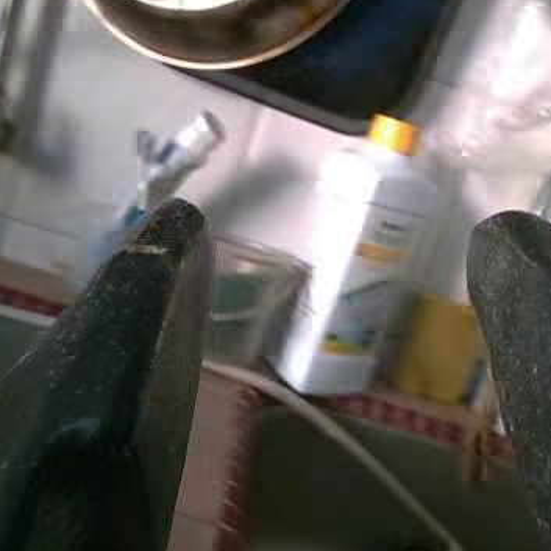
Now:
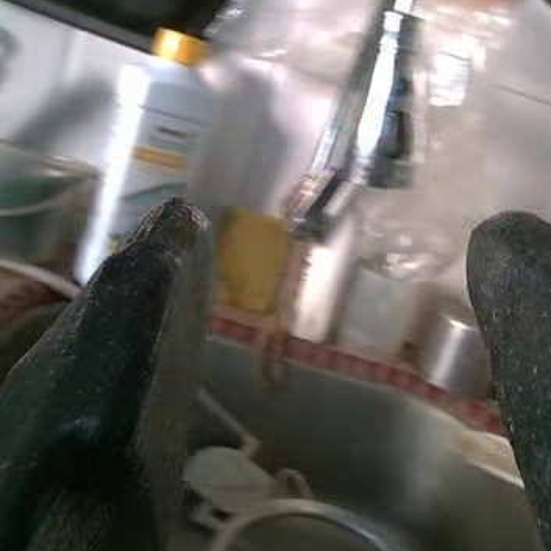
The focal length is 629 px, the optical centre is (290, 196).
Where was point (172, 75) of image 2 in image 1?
[395, 167]
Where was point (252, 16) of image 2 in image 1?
[446, 95]
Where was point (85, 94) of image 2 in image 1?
[268, 174]
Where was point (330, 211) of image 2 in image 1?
hidden
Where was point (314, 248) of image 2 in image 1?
hidden
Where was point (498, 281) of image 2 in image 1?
on the gripper
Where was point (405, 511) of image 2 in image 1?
out of view
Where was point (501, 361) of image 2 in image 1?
on the gripper
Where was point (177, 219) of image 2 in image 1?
on the gripper
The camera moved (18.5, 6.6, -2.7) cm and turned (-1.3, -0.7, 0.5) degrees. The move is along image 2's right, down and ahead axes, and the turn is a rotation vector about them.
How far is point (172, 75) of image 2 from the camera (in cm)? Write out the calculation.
Same point in image 1: (395, 167)
Lens distortion: small
Without the rotation = (395, 167) rotated by (1.3, 0.7, -0.5) degrees = (403, 152)
Shift in x = 403 - 172 = 231 px
Pixels from centre = 403 - 290 = 113 px
Depth = (focal length * move right - pixels from centre * move ahead) / shift = (629 * 18.5 - 113 * (-2.7)) / 231 = (11636.5 - (-305.1)) / 231 = 11941.6 / 231 = 51.7 cm
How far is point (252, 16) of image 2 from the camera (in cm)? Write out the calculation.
Same point in image 1: (446, 95)
Lens distortion: small
Without the rotation = (446, 95) rotated by (1.3, 0.7, -0.5) degrees = (454, 79)
Shift in x = 454 - 252 = 202 px
Pixels from centre = 454 - 290 = 164 px
Depth = (focal length * move right - pixels from centre * move ahead) / shift = (629 * 18.5 - 164 * (-2.7)) / 202 = (11636.5 - (-442.8)) / 202 = 12079.3 / 202 = 59.8 cm
